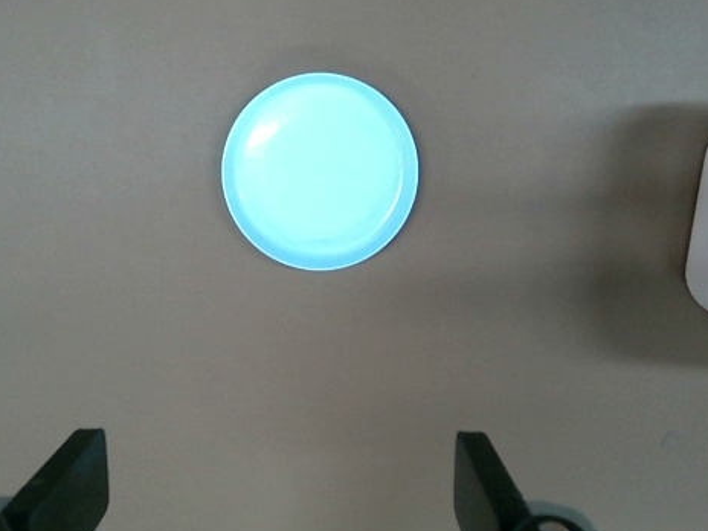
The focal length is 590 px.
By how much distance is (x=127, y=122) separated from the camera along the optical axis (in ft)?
1.830

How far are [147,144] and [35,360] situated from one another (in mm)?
257

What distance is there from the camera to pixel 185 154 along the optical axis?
56.6cm

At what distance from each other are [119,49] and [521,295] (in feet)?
1.511

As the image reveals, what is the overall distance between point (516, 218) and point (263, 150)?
25.6 cm

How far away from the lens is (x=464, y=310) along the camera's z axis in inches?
23.80

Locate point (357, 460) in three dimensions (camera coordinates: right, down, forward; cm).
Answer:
(0.3, 20.4, 63.1)

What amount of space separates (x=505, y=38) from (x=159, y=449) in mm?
542

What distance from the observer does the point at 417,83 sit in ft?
1.842

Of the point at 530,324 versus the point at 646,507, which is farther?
the point at 646,507

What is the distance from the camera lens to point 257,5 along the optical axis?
0.543 meters

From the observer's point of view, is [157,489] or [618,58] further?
[157,489]

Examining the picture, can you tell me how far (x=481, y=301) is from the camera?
0.603 meters

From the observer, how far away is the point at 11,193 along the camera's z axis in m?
0.566

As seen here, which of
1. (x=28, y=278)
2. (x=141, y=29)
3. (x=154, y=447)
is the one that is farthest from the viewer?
(x=154, y=447)

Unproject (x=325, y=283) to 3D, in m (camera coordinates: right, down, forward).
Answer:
(-0.029, 0.017, 0.595)

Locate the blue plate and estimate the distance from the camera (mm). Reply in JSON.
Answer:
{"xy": [319, 171], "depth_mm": 569}

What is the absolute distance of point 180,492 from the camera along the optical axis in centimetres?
63.2
